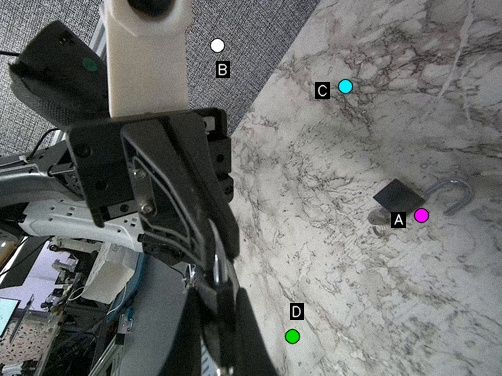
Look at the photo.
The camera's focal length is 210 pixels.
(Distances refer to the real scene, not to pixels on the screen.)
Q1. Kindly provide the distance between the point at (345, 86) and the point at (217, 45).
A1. 0.376 metres

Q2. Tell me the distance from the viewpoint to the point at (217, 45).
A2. 0.557 metres

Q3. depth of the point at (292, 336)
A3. 0.266 metres

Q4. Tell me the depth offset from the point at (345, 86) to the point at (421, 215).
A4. -0.136 metres

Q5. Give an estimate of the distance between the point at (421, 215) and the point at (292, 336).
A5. 0.186 metres

